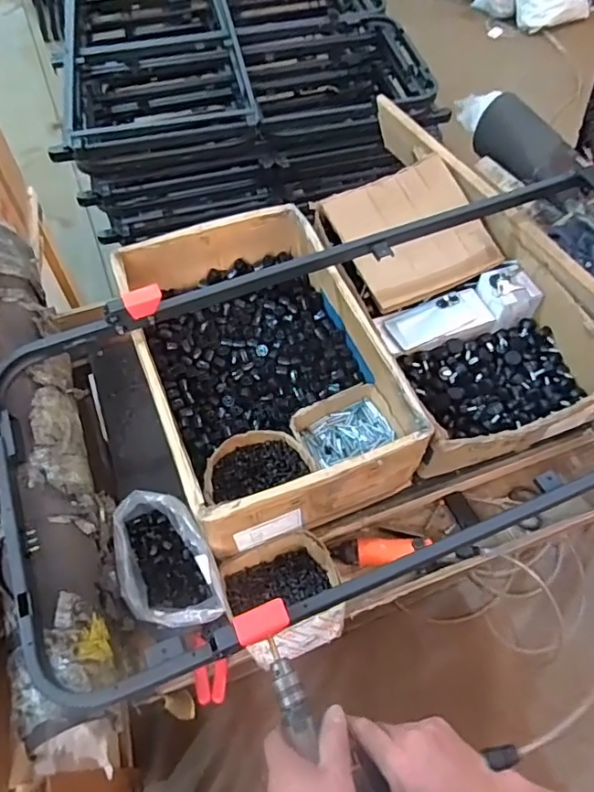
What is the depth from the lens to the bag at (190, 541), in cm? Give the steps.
Opposite edges: (169, 494), (169, 628)
Physical size across the view: about 18.9 cm
Apparent size = 628 - 494 = 134 px
Focal length: about 560 px
Depth = focal length * physical size / apparent size = 560 * 18.9 / 134 = 79.0 cm
